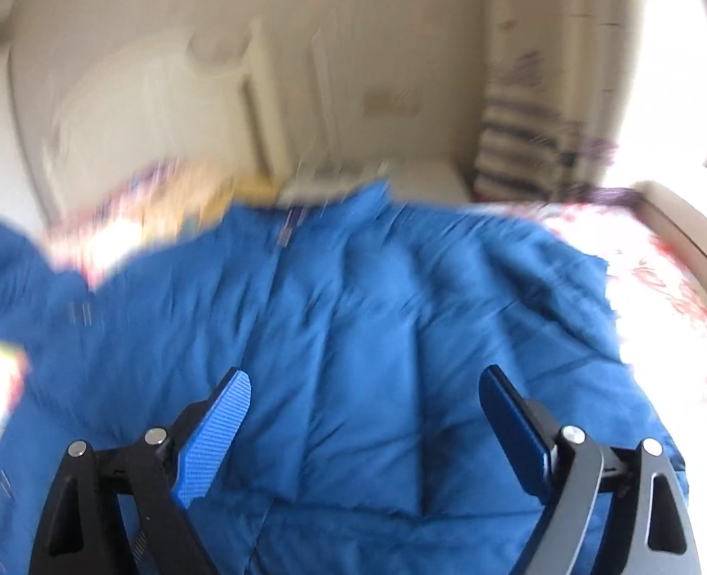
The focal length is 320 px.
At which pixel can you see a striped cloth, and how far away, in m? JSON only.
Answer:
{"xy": [520, 155], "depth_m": 0.604}

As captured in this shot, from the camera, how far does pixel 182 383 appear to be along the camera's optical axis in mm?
194

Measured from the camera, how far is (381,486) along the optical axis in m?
0.122

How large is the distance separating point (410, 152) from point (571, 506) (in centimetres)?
105.5

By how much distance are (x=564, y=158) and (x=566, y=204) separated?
217 mm

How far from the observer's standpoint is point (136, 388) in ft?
0.641

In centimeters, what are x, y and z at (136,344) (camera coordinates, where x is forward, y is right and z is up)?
(23.5, -19.8, -5.2)

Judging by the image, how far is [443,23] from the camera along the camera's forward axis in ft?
2.204

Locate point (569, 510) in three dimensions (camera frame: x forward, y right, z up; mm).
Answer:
(39, 42, -44)

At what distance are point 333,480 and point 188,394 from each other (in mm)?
119

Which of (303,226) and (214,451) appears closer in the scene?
(214,451)

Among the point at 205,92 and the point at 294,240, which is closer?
the point at 294,240

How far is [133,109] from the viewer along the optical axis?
87.4 cm

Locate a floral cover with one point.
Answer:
(699, 308)

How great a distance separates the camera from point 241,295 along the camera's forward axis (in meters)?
0.261

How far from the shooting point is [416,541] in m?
0.098

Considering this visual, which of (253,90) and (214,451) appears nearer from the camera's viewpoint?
(214,451)

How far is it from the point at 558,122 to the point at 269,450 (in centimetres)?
67.0

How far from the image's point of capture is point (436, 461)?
0.406 ft

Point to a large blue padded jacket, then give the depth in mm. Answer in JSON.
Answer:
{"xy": [366, 318], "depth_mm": 212}
